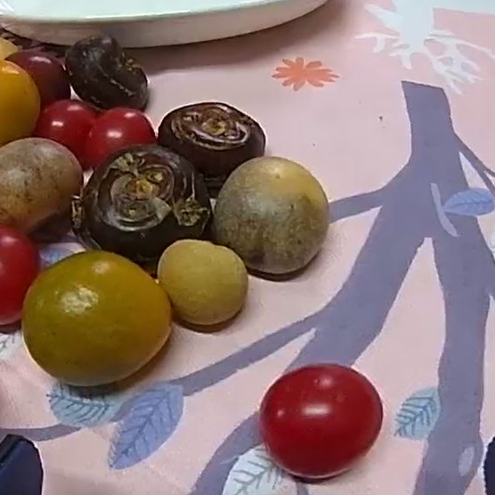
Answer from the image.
If we moved the red tomato located at column 322, row 413 instead of the camera, which way sideways would it need to go to be horizontally centred in the photo?
(A) right (B) left
Answer: B
Fingers open to 6 centimetres. Is the red tomato located at column 322, row 413 narrow enough for them?
(A) Yes (B) No
Answer: A
